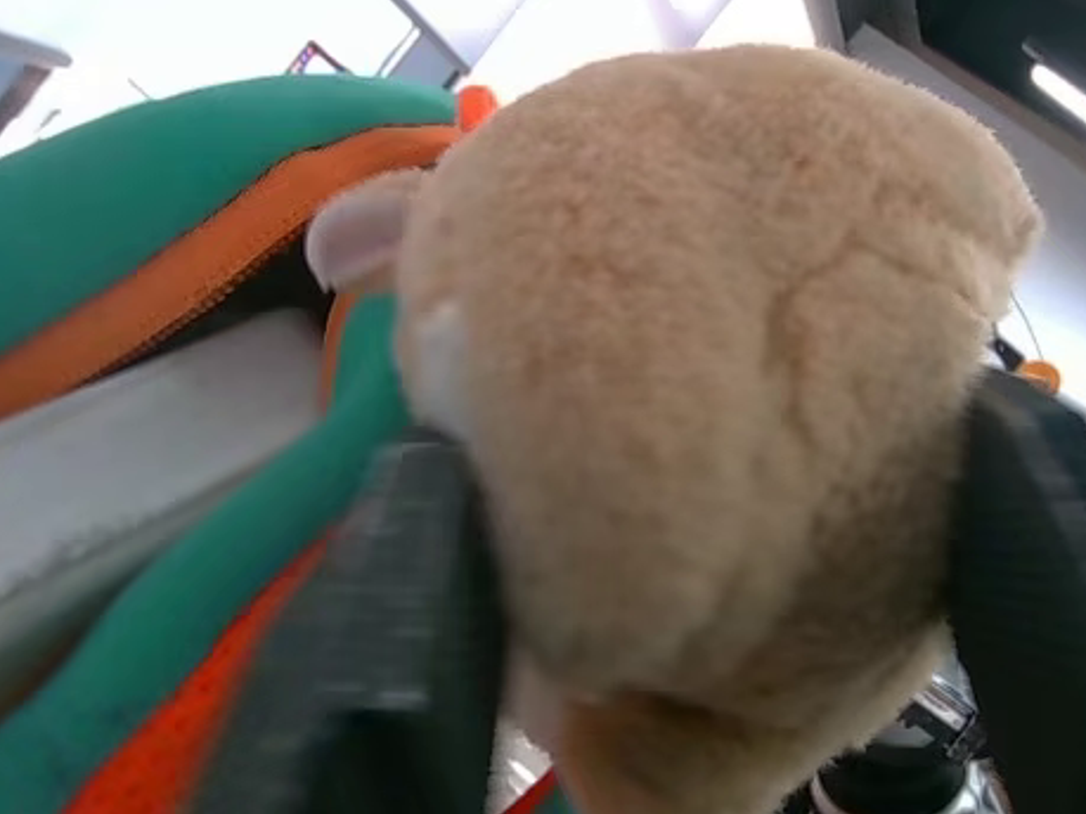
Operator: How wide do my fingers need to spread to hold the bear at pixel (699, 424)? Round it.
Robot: That'd be about 5 cm.
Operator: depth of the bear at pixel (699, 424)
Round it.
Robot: 7 cm or so.
